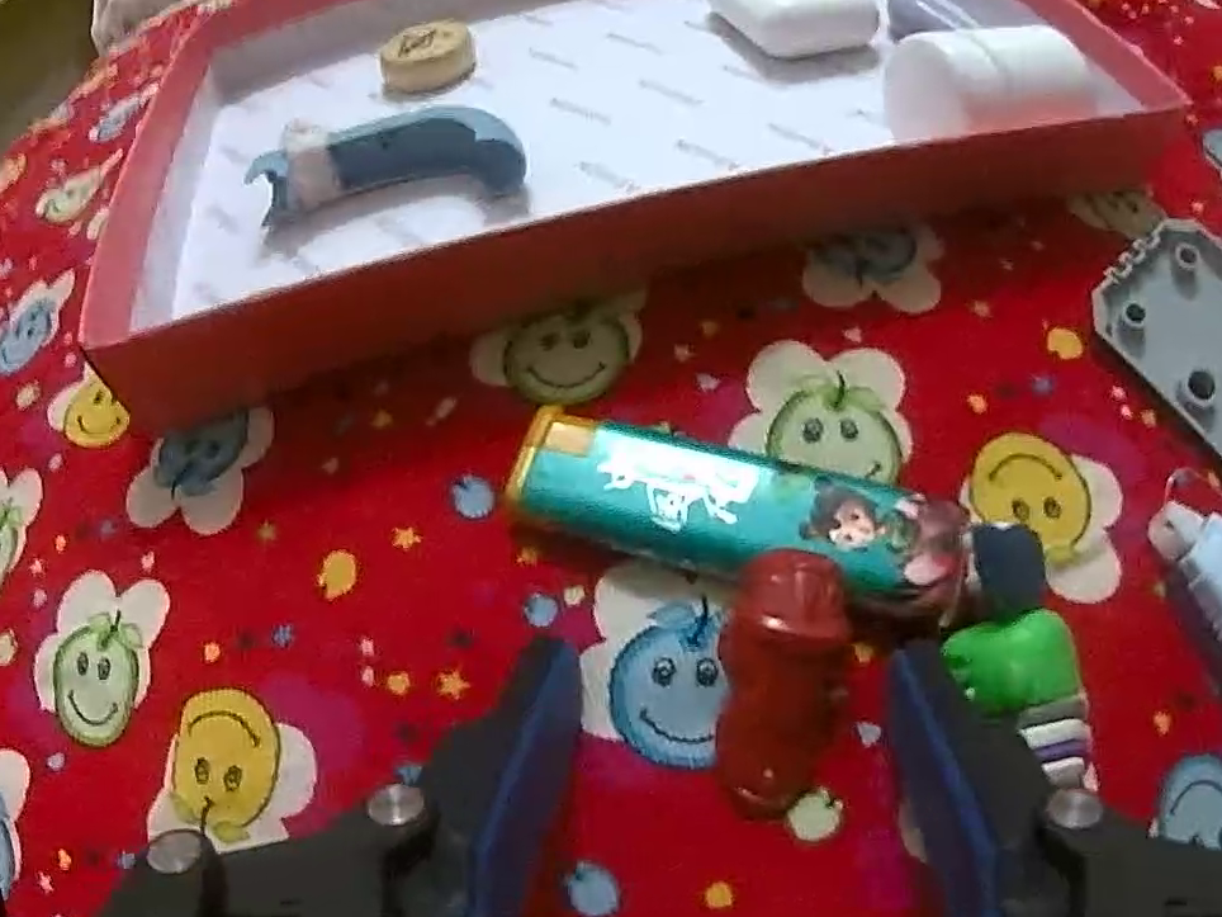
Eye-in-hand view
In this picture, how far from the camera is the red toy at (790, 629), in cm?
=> 11.1 centimeters
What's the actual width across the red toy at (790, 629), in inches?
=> 0.7 inches
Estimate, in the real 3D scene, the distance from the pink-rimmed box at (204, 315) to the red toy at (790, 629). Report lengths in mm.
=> 119 millimeters
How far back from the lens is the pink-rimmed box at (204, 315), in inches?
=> 4.7 inches
